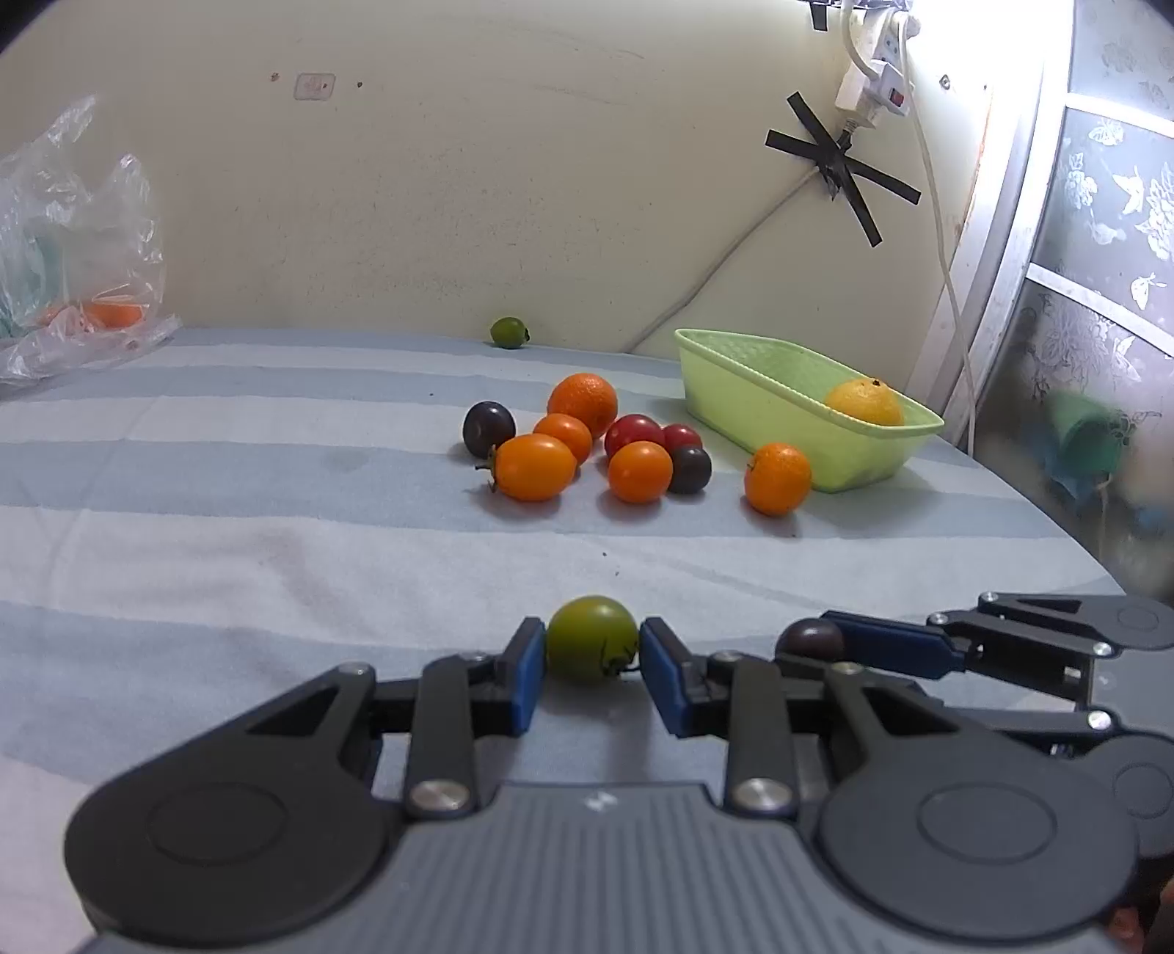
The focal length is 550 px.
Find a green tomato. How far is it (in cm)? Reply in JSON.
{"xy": [593, 634], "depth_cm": 14.7}
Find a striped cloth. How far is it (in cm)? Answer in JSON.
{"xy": [230, 514], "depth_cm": 18.0}
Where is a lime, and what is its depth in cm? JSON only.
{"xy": [507, 332], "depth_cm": 45.2}
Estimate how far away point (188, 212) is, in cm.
31.4
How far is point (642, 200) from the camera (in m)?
0.441
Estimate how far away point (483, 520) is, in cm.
21.7
